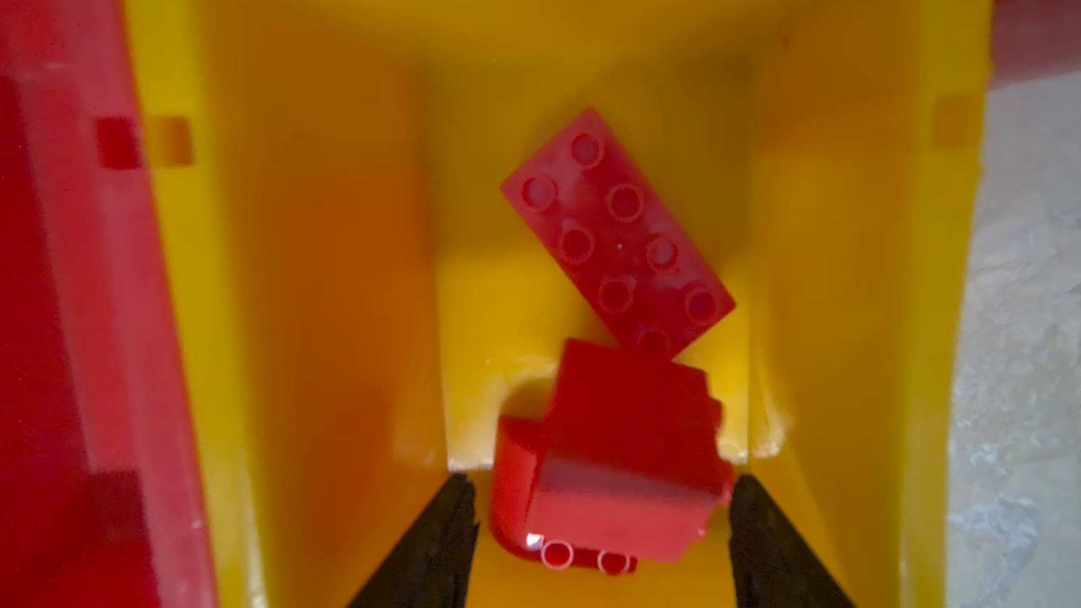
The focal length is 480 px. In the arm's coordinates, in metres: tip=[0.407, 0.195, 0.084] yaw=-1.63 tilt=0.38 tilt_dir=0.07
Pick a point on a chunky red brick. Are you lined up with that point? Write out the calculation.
Chunky red brick: at (621, 457)
Where the gripper would land: (599, 492)
Error right in the image ~ 0.005 m
Error up in the image ~ 0.005 m
Image right, in the arm's axes = (cos(yaw), sin(yaw)) = (cos(-1.63), sin(-1.63)) = (-0.059, -0.998)
Image up, in the arm's axes = (-sin(yaw), cos(yaw)) = (0.998, -0.059)
Move = error right * image right + error up * image up = 0.005 * (-0.059, -0.998) + 0.005 * (0.998, -0.059) = (0.005, -0.005) m
New position = tip + move = (0.407, 0.195) + (0.005, -0.005) = (0.412, 0.190) m
Length of the move = sqrt(0.005**2 + (-0.005)**2) = 0.007 m
Lined up (within 0.02 m)? 0.007 < 0.02, so yes
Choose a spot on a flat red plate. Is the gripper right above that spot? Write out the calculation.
Flat red plate: at (618, 235)
Where the gripper would land: (599, 492)
Error right in the image ~ 0.003 m
Error up in the image ~ 0.048 m
Image right, in the arm's axes = (cos(yaw), sin(yaw)) = (cos(-1.63), sin(-1.63)) = (-0.059, -0.998)
Image up, in the arm's axes = (-sin(yaw), cos(yaw)) = (0.998, -0.059)
Move = error right * image right + error up * image up = 0.003 * (-0.059, -0.998) + 0.048 * (0.998, -0.059) = (0.048, -0.006) m
New position = tip + move = (0.407, 0.195) + (0.048, -0.006) = (0.455, 0.189) m
Length of the move = sqrt(0.048**2 + (-0.006)**2) = 0.048 m
Lined up (within 0.02 m)? 0.048 >= 0.02, so no
